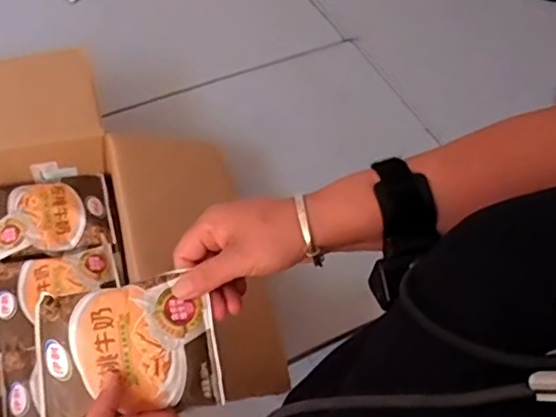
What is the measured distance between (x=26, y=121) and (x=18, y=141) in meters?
0.025

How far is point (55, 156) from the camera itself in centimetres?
65.1

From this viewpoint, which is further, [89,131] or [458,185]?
[89,131]

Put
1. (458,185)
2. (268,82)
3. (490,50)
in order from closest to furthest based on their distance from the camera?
(458,185) → (268,82) → (490,50)

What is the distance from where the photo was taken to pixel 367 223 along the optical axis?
0.422 meters

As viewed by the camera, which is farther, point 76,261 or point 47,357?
point 76,261

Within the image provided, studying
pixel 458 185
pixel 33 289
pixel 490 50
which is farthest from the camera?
pixel 490 50

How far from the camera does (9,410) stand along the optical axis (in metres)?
0.530

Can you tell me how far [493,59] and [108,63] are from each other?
0.628m

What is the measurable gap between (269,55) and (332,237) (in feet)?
2.067

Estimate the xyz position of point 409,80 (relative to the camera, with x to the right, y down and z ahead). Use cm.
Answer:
(19.7, -19.4, 91.8)

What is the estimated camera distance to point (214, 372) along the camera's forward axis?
0.437 metres

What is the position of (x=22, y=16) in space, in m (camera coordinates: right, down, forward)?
(-0.429, -0.324, 0.948)

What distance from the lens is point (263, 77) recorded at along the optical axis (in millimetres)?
809

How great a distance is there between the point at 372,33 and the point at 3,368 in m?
0.695

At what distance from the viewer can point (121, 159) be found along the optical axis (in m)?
0.627

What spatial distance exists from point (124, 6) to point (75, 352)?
2.328 feet

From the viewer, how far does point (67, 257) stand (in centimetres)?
61.1

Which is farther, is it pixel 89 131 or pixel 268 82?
pixel 268 82

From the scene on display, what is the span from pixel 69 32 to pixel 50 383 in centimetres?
71.8

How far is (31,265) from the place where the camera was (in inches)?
23.54

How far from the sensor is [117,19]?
0.968 m

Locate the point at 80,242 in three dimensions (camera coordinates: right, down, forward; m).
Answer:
(-0.215, 0.037, 0.626)
